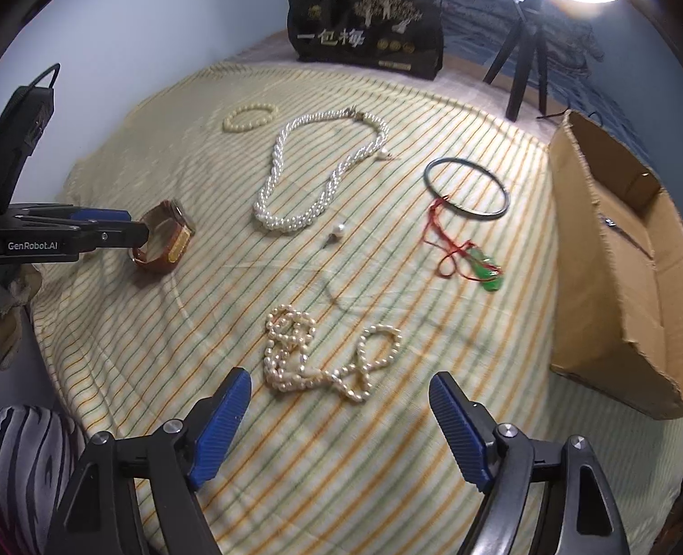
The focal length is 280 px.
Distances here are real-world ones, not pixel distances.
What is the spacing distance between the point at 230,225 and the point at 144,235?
67 millimetres

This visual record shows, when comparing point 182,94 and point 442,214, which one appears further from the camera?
point 182,94

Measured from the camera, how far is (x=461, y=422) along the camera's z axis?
0.253 ft

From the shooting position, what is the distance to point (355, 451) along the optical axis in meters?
0.12

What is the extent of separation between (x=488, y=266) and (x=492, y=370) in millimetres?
65

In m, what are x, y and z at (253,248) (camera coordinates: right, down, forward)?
(-0.057, -0.019, 0.173)

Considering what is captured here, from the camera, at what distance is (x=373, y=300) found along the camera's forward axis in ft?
0.50

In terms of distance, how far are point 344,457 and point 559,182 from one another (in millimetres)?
257

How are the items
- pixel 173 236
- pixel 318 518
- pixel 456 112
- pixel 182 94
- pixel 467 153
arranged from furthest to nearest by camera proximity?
pixel 182 94
pixel 456 112
pixel 467 153
pixel 173 236
pixel 318 518

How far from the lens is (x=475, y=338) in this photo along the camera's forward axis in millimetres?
138

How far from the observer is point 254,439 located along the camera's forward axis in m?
0.12

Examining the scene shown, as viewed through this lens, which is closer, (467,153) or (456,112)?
(467,153)

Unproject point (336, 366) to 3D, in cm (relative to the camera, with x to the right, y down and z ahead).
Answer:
(-0.2, 4.5, 13.5)

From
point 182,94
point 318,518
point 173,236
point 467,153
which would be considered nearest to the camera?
point 318,518

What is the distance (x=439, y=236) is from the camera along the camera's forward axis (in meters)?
0.17

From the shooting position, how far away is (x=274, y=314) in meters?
0.15

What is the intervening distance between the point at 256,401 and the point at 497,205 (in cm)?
20.7

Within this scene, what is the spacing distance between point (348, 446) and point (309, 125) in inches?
10.39

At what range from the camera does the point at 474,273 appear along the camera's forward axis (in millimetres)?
156

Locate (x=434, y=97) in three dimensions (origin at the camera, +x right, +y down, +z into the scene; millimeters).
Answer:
(107, -210, 259)

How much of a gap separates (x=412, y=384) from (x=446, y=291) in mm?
56

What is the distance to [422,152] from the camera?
0.21 metres

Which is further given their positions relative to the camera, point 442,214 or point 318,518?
point 442,214
